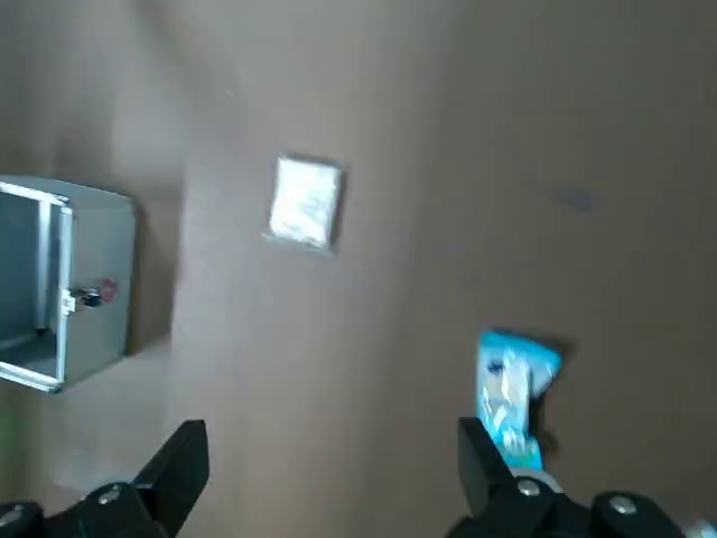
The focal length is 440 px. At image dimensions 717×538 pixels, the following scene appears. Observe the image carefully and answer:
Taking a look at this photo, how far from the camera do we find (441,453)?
579 millimetres

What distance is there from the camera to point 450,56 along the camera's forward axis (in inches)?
19.32

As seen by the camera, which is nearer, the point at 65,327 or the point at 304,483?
the point at 65,327

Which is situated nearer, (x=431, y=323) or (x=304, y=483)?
(x=431, y=323)

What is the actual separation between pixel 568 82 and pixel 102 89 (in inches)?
23.24

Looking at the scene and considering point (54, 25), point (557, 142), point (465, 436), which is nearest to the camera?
point (465, 436)

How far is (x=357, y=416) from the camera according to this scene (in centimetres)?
59.4

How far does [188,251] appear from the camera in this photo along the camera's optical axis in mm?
601

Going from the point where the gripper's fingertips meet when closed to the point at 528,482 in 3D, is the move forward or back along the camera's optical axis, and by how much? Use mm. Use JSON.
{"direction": "back", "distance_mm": 58}

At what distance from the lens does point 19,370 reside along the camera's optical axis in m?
0.550

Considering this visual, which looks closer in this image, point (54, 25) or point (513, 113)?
point (513, 113)

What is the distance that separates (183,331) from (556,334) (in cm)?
50.4

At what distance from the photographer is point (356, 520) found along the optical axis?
623 millimetres

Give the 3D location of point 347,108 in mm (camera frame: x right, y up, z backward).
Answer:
(-15, 197, -523)

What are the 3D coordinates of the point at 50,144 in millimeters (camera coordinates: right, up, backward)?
(-441, 181, -614)

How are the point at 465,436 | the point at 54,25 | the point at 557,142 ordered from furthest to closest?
the point at 54,25 → the point at 557,142 → the point at 465,436

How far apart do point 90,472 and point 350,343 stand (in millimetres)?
508

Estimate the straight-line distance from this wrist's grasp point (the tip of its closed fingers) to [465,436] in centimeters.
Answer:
4.9

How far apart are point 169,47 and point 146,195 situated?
196mm

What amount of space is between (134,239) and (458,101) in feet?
1.551

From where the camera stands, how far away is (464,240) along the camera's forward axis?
1.719 feet

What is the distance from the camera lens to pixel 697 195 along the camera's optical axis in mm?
466

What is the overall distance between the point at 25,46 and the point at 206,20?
0.275m

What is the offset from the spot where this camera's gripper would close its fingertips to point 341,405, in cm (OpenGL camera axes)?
(-1.7, -13.0, -44.0)

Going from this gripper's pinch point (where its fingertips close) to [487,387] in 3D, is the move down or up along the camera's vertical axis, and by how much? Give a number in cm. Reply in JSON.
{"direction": "down", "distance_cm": 9.0}

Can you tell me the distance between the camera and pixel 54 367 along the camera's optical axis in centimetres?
57.4

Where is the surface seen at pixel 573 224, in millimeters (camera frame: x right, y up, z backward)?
(245, 53, -496)
